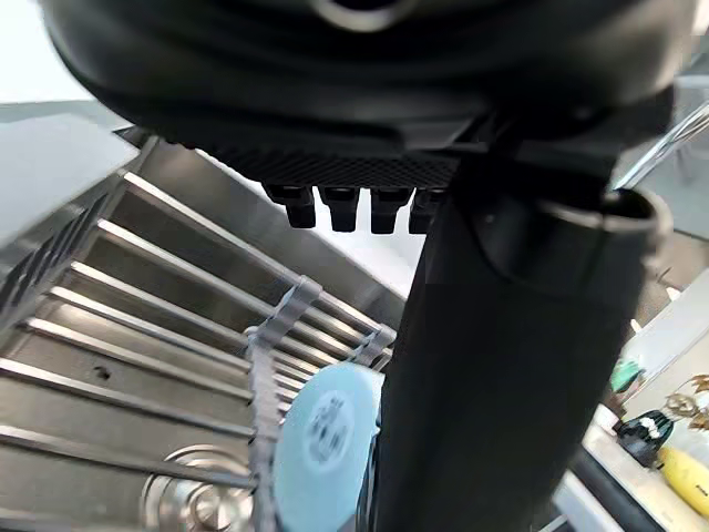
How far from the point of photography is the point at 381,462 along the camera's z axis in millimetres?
71

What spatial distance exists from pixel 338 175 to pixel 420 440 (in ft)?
0.190

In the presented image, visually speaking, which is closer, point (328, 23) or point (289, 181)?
point (328, 23)

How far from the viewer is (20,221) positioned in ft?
0.304

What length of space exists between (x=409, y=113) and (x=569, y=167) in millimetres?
24

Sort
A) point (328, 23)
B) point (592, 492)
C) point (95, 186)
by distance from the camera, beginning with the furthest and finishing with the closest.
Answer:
point (592, 492) > point (95, 186) > point (328, 23)

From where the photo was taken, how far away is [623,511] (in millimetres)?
457

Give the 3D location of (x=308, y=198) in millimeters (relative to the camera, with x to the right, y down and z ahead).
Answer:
(-23, -31, 122)

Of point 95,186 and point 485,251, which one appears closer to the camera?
point 485,251

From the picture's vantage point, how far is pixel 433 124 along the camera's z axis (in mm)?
47

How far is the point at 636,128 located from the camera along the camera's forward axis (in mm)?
45

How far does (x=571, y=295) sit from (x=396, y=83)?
3.7 centimetres

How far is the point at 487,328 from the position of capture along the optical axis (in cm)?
5.0

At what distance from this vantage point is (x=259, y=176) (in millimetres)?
78

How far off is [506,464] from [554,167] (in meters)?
0.048

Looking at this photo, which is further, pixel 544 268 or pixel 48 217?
pixel 48 217

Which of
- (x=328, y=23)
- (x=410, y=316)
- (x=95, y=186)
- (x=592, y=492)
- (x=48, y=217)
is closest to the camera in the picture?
(x=328, y=23)

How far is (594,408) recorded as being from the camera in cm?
5.1

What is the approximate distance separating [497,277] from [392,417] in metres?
0.037

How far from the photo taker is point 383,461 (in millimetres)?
70

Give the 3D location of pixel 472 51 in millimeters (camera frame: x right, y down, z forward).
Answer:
(12, -27, 39)

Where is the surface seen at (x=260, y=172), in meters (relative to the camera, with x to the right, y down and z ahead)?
(-0.025, -0.025, 0.075)

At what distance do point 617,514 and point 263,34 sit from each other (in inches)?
26.15
